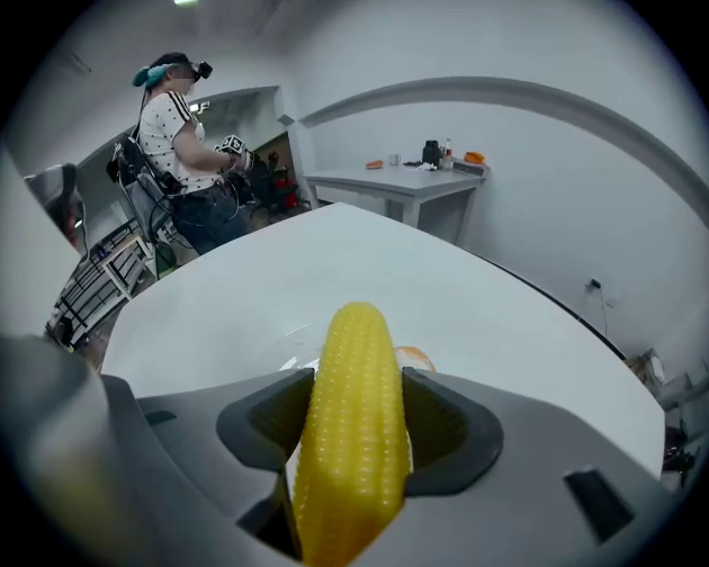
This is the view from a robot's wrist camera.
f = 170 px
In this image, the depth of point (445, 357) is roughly 0.14 metres.
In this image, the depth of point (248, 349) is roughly 0.16 metres.
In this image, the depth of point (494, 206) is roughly 1.04 metres.
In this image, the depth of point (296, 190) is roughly 2.78 metres.
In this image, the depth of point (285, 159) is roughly 2.84 metres.
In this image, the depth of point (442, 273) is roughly 0.23 metres.
